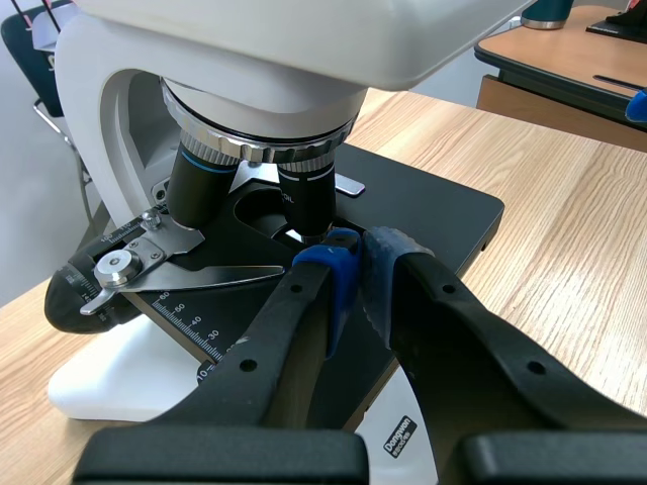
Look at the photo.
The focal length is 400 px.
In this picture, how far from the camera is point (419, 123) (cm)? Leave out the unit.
61
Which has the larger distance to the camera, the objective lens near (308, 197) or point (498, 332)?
objective lens near (308, 197)
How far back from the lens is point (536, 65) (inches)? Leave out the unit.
32
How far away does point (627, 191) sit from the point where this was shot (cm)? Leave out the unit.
47
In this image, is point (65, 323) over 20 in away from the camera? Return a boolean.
false
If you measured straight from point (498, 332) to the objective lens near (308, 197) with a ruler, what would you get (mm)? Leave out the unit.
107
